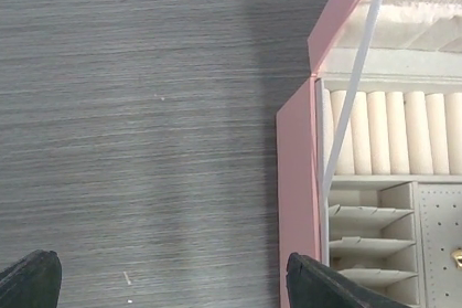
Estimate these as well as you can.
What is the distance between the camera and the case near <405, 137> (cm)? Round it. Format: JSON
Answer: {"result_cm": 29}
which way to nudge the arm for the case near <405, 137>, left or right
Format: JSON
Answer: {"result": "right"}
